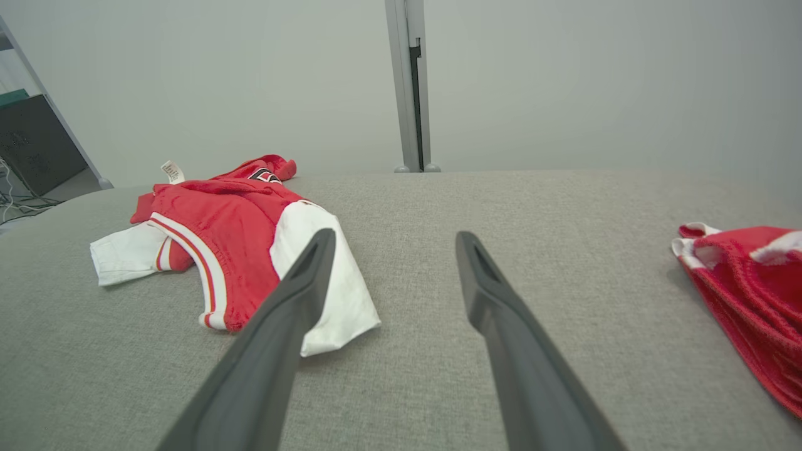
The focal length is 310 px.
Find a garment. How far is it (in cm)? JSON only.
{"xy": [240, 223], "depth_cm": 28.1}
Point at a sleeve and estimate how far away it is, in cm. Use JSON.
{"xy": [138, 251], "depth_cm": 29.7}
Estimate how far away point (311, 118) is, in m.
0.693
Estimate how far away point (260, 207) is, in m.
0.294
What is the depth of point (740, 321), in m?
0.171
